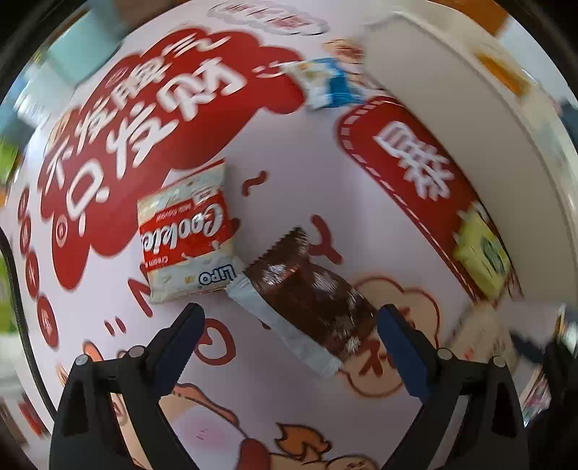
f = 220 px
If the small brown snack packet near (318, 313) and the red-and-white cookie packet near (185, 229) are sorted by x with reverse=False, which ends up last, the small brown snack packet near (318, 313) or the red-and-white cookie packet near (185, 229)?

the small brown snack packet

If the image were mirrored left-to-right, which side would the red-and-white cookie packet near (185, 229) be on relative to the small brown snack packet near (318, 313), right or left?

right

